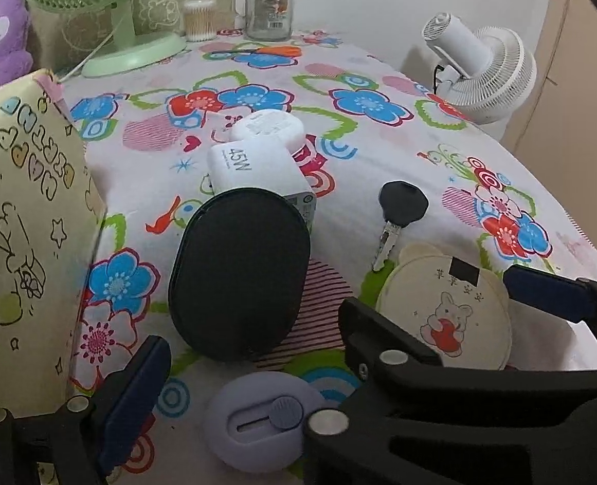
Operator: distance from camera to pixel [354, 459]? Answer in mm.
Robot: about 46 mm
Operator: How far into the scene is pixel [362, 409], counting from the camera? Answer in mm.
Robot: about 61 mm
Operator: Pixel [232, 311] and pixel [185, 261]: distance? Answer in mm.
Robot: about 28 mm
